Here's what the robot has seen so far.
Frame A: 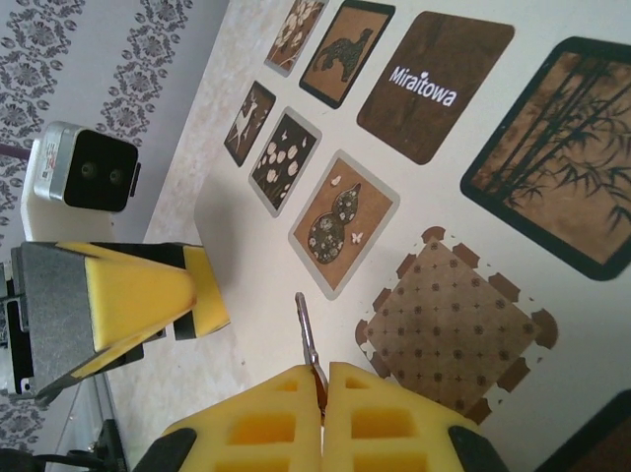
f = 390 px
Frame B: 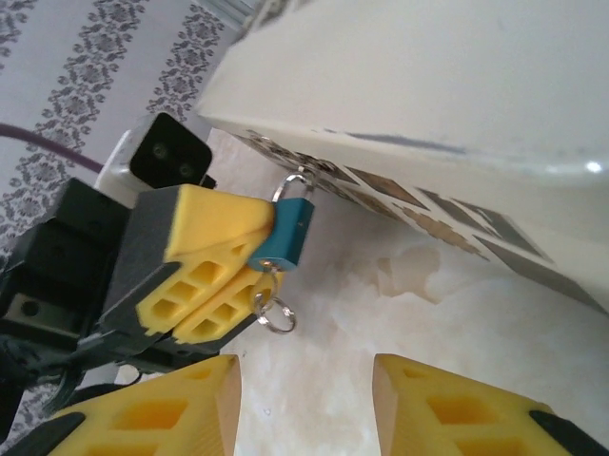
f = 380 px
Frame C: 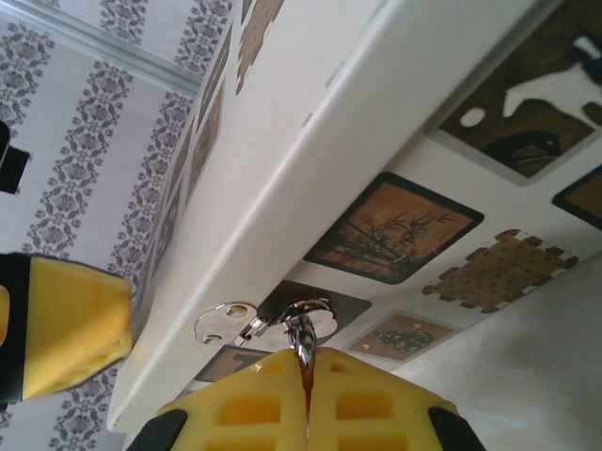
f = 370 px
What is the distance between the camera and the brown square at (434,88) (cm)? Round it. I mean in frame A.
11 cm.
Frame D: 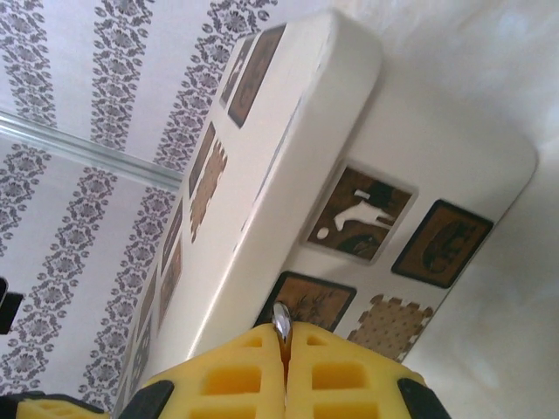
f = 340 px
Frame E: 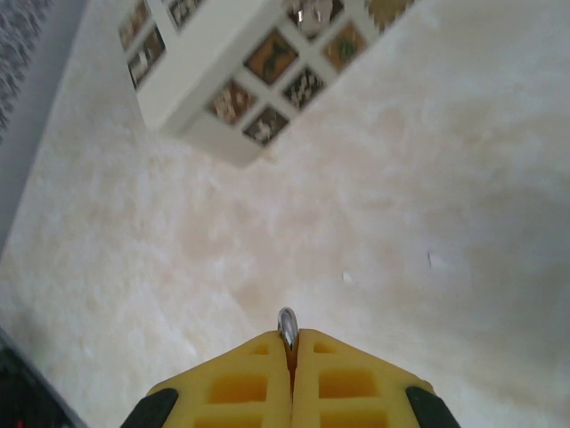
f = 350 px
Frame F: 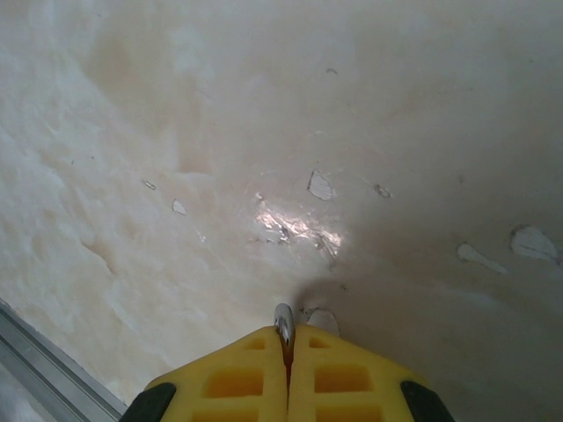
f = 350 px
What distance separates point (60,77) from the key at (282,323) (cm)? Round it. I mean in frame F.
13 cm.
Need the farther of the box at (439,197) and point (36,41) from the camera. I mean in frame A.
Point (36,41).
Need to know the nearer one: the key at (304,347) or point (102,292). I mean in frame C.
The key at (304,347).
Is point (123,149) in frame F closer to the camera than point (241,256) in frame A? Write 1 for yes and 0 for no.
1
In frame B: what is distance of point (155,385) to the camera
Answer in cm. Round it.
7 cm.
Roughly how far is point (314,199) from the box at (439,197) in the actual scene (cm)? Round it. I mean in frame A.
5 cm.
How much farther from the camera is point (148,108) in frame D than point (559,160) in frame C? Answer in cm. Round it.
56 cm.
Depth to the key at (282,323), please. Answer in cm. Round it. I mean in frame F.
9 cm.
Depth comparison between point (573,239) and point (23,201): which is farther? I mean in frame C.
Point (23,201).
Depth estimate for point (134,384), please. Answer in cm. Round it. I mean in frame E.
30 cm.
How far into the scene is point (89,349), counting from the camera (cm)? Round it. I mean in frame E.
36 cm.
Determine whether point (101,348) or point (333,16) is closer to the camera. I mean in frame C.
Point (333,16).
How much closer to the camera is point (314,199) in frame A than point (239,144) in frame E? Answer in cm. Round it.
12 cm.
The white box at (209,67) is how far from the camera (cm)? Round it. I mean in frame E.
20 cm.
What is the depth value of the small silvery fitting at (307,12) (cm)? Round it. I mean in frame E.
20 cm.
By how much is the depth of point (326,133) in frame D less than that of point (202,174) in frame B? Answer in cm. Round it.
14 cm.
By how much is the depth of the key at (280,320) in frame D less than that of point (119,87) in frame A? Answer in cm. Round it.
51 cm.
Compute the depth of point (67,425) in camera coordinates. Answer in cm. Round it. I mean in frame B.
6 cm.
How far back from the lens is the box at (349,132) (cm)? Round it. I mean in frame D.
8 cm.
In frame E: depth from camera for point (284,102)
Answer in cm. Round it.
24 cm.
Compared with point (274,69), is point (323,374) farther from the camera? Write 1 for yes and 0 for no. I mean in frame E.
0
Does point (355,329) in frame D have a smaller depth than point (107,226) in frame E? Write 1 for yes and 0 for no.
1
